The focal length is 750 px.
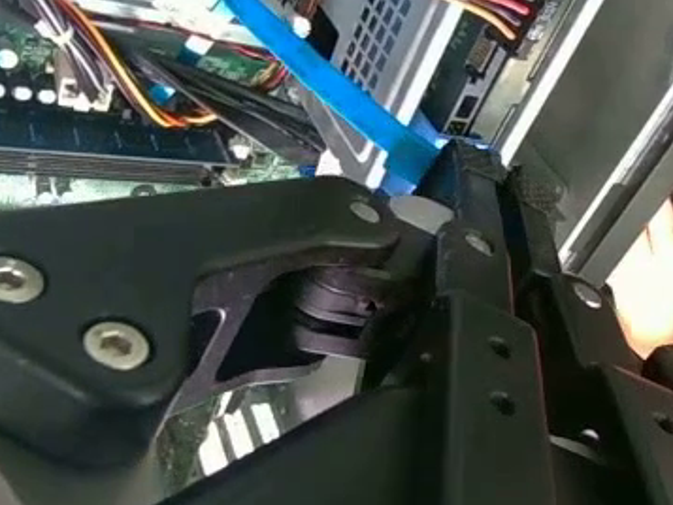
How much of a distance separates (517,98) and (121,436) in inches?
7.26

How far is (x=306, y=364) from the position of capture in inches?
4.39

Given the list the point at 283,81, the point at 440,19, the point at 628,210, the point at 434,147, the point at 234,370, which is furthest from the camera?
the point at 283,81

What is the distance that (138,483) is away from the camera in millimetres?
73

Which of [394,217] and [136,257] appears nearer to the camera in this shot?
[136,257]

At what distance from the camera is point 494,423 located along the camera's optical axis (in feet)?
0.250

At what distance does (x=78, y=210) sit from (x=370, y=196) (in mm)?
47

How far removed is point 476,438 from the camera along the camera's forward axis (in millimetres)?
73

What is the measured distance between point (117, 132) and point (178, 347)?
27.0cm

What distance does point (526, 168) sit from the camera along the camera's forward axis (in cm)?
30.4

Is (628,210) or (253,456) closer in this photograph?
(253,456)

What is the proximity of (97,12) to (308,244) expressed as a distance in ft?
0.853

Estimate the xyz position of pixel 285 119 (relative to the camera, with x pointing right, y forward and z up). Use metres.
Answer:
(-0.019, 0.294, 0.052)

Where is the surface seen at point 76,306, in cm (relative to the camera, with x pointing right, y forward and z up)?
(-2.4, 7.4, -0.5)

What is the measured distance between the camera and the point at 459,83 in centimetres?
21.4

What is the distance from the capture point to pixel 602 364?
0.324ft

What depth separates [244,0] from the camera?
17.2 centimetres
